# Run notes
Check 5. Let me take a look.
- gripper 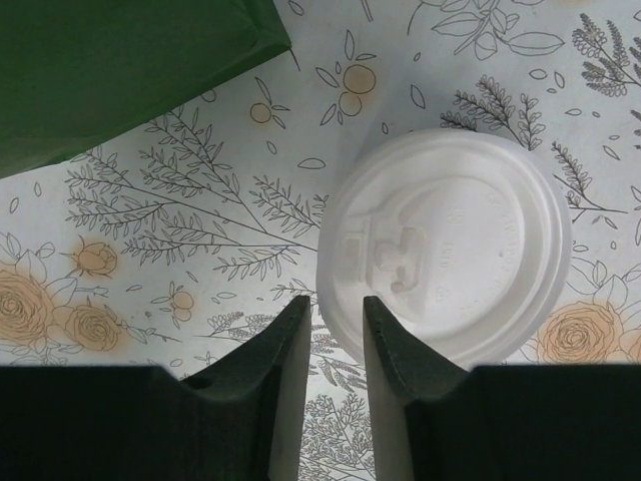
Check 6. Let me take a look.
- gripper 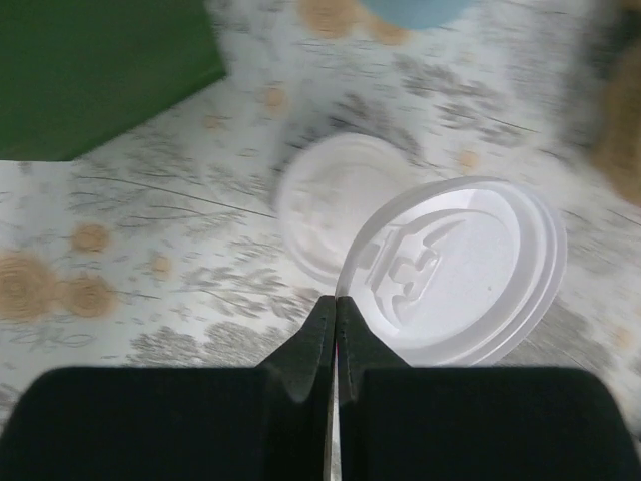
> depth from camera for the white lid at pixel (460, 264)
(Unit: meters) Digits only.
0.15
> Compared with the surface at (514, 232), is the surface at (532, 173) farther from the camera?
yes
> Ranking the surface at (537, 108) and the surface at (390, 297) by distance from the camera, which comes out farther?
surface at (537, 108)
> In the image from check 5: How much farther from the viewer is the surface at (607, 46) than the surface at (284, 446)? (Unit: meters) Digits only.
0.08
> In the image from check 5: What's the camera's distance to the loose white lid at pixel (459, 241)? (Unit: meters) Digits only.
0.15
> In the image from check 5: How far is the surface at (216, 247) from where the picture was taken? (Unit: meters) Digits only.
0.20
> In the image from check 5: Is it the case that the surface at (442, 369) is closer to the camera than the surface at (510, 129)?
yes
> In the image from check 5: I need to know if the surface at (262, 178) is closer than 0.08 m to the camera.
no
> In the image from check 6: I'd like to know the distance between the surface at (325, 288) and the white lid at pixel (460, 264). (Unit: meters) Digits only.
0.16
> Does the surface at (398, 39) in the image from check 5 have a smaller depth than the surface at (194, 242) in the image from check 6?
yes
